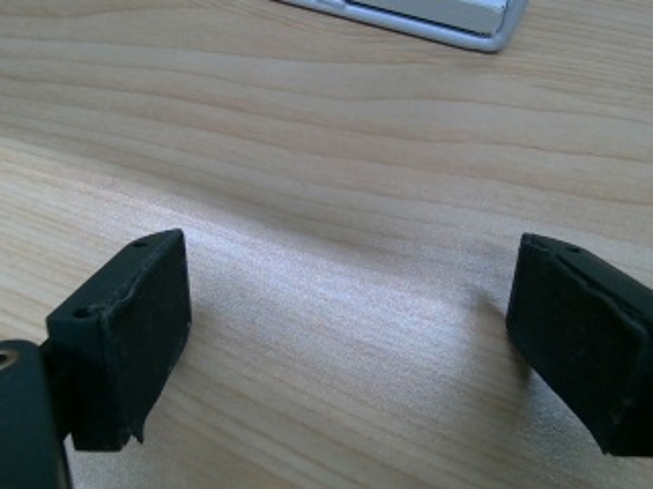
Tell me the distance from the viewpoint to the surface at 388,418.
~94 mm
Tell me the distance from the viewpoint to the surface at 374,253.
~112 mm
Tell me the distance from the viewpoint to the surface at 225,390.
~95 mm
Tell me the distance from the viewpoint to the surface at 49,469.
~43 mm
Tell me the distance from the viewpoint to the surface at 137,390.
~69 mm
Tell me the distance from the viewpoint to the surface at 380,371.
~99 mm
